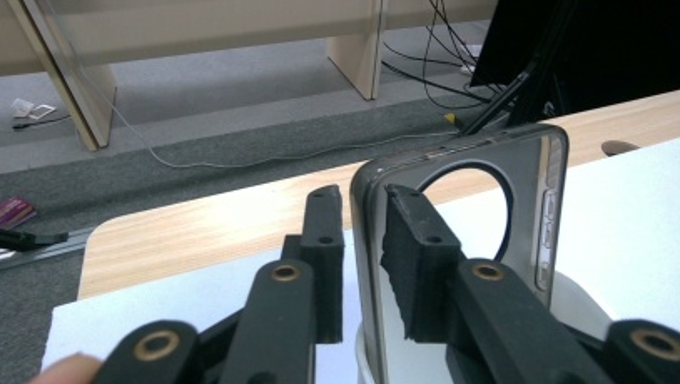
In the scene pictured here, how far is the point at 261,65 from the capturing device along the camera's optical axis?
2051mm

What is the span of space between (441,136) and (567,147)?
1525 millimetres

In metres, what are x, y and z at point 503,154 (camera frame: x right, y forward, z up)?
(0.054, 0.120, 0.012)

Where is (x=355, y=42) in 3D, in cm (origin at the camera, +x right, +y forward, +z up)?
(7.2, 174.6, 72.2)

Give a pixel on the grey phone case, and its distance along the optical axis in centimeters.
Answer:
(555, 197), 12.9 centimeters

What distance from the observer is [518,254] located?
0.449 feet

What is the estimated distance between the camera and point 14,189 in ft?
4.139

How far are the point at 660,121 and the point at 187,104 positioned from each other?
1.738 meters

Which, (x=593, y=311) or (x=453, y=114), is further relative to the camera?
(x=453, y=114)

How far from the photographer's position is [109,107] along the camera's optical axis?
5.271 ft

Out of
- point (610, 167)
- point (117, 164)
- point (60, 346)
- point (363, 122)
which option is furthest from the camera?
point (363, 122)

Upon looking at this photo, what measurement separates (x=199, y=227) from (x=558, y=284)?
0.266 meters

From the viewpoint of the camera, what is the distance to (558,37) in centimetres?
123.3

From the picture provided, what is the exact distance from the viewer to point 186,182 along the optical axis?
1323 mm

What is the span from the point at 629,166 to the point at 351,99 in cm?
151.3

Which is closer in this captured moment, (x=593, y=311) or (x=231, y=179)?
(x=593, y=311)

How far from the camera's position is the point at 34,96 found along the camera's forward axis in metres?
1.727

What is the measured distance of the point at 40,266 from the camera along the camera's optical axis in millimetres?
1012
